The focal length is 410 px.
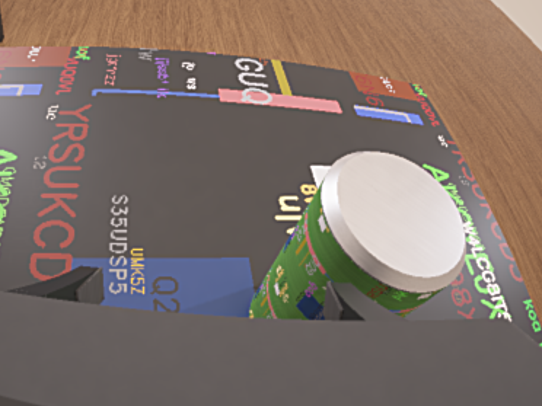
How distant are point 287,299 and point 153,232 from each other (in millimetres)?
114

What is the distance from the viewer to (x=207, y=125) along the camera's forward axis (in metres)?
0.324

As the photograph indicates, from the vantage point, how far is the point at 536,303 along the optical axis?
1567 millimetres

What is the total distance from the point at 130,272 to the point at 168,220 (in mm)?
45

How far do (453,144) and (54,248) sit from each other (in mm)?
393

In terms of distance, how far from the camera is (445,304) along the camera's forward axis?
0.283m

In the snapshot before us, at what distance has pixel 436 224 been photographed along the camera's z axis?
0.497 feet

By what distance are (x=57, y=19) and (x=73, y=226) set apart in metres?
2.138

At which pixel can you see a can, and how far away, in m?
[367,240], 0.137 m

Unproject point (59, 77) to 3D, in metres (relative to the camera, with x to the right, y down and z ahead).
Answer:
(-0.184, -0.111, 0.314)

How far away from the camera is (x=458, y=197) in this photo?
363 mm

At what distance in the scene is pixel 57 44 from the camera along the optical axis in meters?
1.710

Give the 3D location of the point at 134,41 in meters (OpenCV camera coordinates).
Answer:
(-0.672, -0.811, 1.860)

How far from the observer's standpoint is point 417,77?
242.4 centimetres

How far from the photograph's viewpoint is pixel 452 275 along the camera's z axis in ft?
0.463
